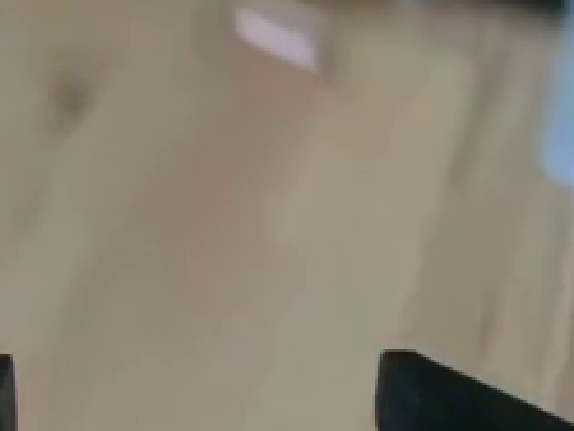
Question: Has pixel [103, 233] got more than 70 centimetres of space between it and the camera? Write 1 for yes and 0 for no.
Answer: 0

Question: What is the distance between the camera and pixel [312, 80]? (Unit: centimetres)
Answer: It's 59.5 centimetres away.

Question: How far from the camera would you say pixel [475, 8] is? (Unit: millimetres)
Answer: 639 millimetres or so.

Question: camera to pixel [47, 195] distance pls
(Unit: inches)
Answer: 20.8 inches from the camera.

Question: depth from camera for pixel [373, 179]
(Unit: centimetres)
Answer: It's about 56.2 centimetres away.

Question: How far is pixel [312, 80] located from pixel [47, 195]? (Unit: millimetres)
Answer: It comes to 202 millimetres.

